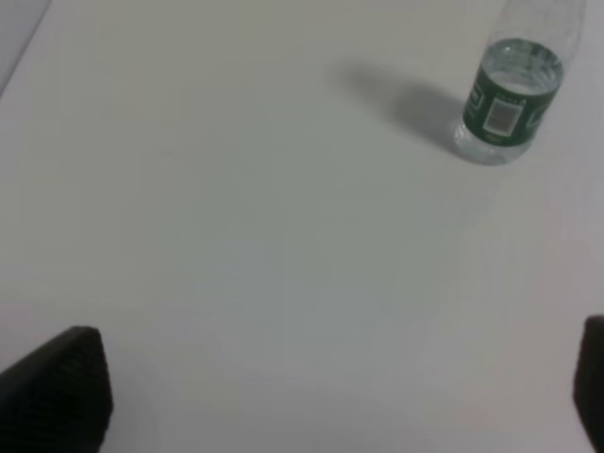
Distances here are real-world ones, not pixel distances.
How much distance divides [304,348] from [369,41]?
1.094 feet

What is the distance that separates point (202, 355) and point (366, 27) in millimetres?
378

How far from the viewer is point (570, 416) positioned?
0.33 metres

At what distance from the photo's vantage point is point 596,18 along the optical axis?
23.73 inches

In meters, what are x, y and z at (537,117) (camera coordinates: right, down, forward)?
(0.171, -0.076, 0.419)

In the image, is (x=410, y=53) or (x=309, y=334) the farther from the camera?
(x=410, y=53)

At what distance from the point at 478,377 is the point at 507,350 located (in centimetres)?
2.7

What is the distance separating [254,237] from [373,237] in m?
0.09

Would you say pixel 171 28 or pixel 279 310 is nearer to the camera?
pixel 279 310

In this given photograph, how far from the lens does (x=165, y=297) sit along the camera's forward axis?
37.5 centimetres

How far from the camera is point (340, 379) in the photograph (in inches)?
13.51

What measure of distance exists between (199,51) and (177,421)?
1.154 ft

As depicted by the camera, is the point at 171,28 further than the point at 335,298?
Yes

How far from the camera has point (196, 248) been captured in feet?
1.31

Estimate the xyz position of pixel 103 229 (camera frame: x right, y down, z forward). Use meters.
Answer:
(-0.140, 0.005, 0.409)

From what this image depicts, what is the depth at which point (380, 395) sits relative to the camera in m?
0.34

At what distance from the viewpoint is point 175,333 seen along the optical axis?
359mm

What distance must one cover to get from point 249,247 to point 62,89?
9.47 inches

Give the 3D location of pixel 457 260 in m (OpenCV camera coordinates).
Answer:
(0.109, 0.026, 0.401)

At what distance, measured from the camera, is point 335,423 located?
327 millimetres

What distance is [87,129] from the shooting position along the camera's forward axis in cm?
47.4
